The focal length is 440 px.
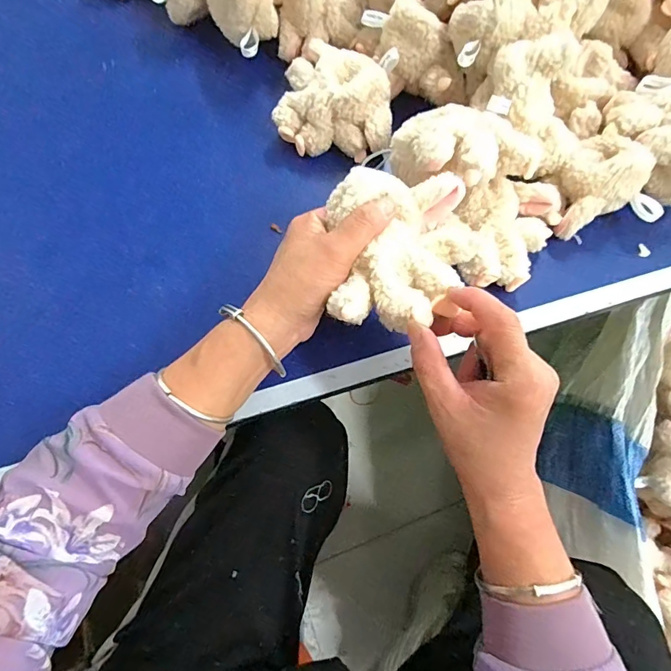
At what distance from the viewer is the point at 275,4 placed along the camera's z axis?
1.539ft

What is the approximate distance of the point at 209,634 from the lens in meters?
0.403

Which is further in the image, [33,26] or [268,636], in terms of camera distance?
[33,26]

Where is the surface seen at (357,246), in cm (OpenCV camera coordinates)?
(1.5, -6.2, 30.7)

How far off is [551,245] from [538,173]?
6.8 cm

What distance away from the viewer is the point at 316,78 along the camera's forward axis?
1.398 ft

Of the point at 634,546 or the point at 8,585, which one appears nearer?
the point at 8,585

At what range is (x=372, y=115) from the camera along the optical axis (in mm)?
428

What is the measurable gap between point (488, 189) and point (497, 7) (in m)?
0.154

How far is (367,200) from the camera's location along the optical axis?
1.033 ft

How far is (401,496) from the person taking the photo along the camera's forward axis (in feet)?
2.751

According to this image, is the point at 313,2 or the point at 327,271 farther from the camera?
the point at 313,2

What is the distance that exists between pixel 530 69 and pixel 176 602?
564 mm

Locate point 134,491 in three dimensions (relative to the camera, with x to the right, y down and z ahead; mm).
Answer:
(-132, 103, 289)

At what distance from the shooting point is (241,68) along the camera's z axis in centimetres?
47.9

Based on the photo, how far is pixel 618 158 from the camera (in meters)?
0.387

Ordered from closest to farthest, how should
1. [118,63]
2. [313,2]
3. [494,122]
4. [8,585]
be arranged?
[8,585]
[494,122]
[313,2]
[118,63]

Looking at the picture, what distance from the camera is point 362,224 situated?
303mm

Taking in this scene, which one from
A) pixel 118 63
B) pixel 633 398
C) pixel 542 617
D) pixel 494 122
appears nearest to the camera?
pixel 542 617

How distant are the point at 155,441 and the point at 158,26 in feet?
1.637

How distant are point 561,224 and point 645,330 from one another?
25.9 centimetres

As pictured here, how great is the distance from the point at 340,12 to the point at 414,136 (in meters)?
0.224

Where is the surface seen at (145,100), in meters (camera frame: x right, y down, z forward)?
(-0.208, -0.256, 0.481)
